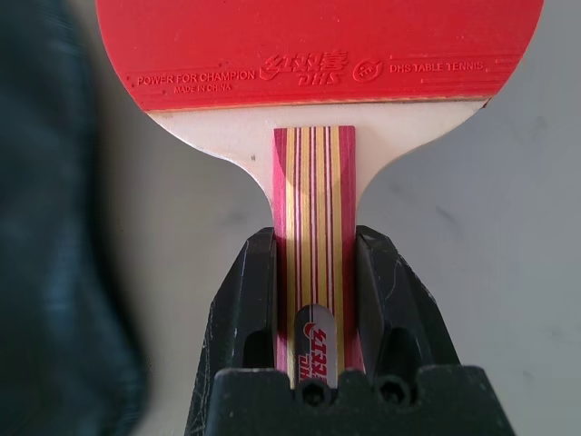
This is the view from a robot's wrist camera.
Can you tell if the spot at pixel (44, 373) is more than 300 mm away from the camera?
No

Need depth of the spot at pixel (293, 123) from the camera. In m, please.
0.116 m

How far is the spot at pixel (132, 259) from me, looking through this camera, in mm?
173 mm

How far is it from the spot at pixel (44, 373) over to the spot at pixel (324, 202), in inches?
6.1 in

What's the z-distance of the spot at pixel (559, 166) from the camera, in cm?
16.2 cm

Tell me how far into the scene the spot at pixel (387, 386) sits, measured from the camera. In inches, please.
2.5 in

